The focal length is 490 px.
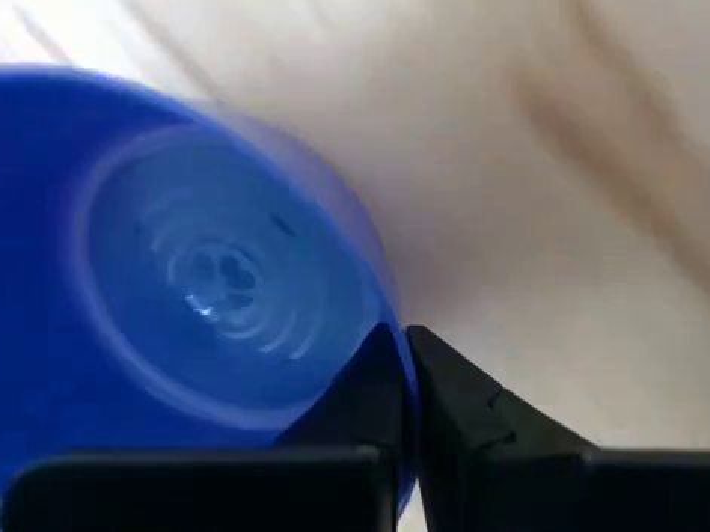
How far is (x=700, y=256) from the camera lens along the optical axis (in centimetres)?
8.8

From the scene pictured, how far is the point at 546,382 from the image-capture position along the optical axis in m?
0.113

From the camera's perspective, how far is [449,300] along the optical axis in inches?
4.42

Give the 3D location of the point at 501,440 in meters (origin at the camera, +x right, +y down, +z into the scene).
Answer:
(0.018, 0.022, 0.060)

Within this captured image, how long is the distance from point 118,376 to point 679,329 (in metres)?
0.138

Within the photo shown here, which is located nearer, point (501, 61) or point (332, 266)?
point (501, 61)

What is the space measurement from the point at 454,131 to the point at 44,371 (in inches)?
4.65

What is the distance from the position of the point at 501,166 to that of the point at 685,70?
32mm

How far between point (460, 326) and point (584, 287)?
2.8 centimetres

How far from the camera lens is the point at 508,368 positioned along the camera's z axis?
11.5cm

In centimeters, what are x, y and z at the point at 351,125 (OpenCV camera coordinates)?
(-0.1, -2.9, 10.1)

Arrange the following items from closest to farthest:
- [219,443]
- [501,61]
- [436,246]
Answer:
[501,61]
[436,246]
[219,443]

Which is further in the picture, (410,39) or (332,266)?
(332,266)

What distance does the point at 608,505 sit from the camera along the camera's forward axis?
0.035m

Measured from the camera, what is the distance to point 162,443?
13.0 centimetres

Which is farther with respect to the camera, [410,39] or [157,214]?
[157,214]

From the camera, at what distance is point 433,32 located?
87 mm

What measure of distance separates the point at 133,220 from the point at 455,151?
9.2 centimetres

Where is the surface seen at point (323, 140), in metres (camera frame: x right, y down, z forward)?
(-0.007, -0.027, 0.105)

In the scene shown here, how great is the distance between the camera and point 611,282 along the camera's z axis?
0.316 feet

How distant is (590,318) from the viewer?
0.333ft

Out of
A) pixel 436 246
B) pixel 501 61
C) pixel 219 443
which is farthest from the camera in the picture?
pixel 219 443

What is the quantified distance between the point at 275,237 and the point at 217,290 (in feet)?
0.088
